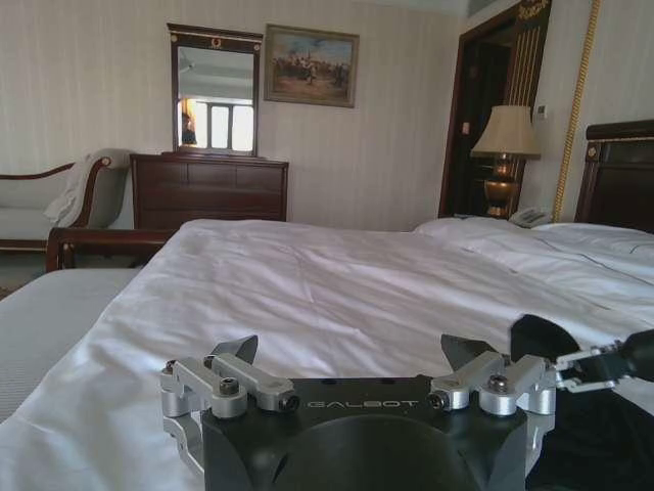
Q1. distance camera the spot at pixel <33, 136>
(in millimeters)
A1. I'd estimate 3135 millimeters.

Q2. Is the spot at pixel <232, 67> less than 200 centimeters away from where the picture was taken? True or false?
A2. False

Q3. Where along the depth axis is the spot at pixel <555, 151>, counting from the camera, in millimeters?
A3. I'd say 2506 millimeters.

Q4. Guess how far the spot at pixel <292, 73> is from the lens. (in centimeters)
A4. About 343.3 centimeters.

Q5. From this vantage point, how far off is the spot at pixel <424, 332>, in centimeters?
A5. It's about 74.0 centimeters away.

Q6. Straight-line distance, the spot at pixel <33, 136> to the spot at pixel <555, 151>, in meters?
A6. I get 3.800 meters.

